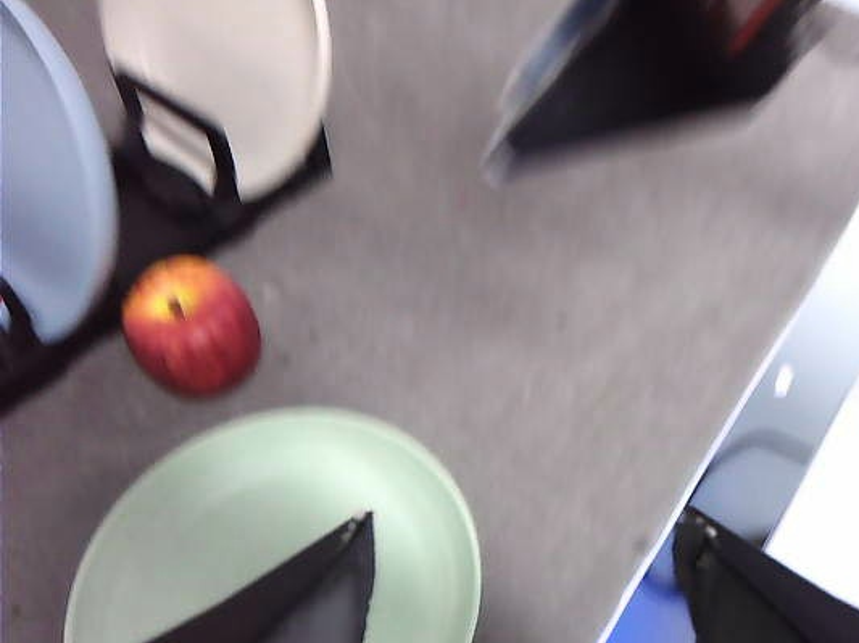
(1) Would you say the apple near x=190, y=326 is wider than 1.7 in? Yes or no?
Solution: Yes
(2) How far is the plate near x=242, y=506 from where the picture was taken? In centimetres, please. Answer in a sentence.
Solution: Seen from the camera, the plate near x=242, y=506 lies at a depth of 41.5 cm.
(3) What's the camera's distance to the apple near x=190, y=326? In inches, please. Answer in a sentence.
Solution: In this image, the depth of the apple near x=190, y=326 is roughly 16.0 in.
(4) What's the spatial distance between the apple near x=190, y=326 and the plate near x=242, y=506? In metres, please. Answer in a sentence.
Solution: The estimated distance from the plate near x=242, y=506 to the apple near x=190, y=326 is 0.105 m.
